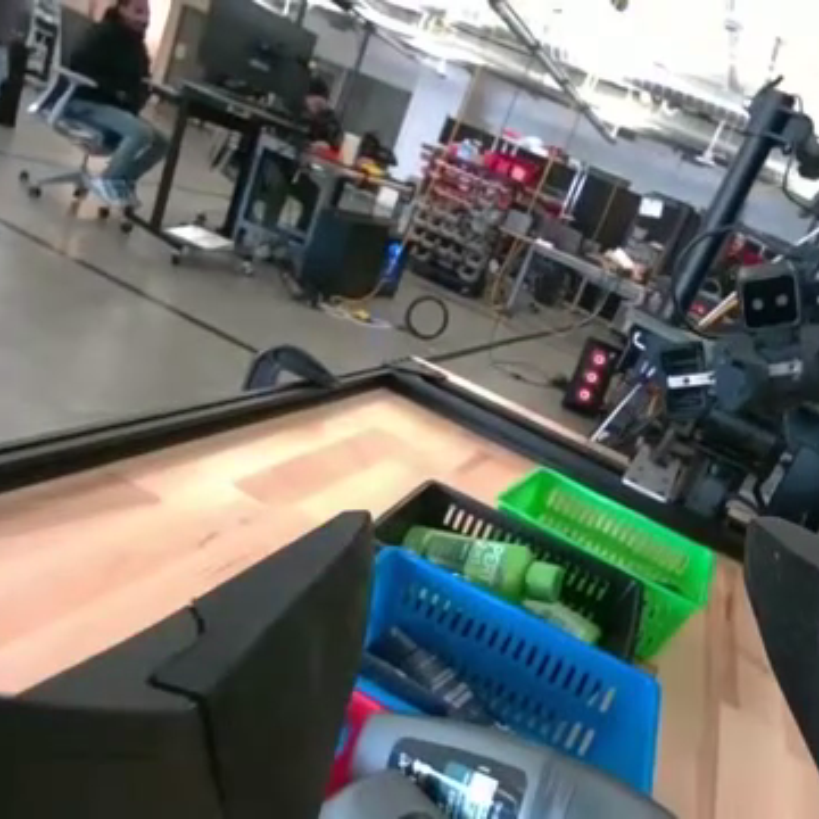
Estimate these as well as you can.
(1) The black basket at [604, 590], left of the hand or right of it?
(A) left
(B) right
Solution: (B)
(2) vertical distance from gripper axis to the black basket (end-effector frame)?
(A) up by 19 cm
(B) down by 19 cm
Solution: (B)
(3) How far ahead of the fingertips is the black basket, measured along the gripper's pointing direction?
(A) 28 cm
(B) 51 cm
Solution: (A)
